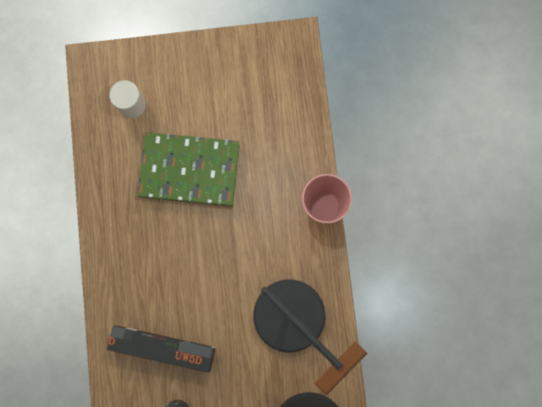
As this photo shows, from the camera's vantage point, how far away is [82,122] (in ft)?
4.727

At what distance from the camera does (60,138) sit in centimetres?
230.4

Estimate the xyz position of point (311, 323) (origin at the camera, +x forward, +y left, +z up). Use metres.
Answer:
(1.359, -0.076, -0.227)

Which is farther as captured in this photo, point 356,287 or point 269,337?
point 356,287

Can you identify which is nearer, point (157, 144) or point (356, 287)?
point (157, 144)

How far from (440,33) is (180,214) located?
1.313m

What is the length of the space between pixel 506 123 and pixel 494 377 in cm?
79.6

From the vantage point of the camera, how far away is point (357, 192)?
2265 mm

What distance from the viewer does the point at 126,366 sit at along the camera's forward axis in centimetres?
137.0

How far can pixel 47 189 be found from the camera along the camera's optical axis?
2.281 meters

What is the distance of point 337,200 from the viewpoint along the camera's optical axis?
4.612ft

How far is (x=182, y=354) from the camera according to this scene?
4.380 feet

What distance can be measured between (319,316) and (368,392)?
0.913m

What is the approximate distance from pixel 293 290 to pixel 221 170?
0.886 ft

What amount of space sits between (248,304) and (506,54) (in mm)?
1412

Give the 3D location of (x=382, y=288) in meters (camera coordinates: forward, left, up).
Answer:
(2.220, -0.345, -0.264)

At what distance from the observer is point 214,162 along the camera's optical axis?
140.0cm

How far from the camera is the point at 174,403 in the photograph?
1304 mm

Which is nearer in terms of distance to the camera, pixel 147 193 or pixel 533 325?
pixel 147 193

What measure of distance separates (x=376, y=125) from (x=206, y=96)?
0.972 meters

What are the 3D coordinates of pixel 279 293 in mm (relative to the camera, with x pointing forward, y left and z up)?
(1368, -15, -172)
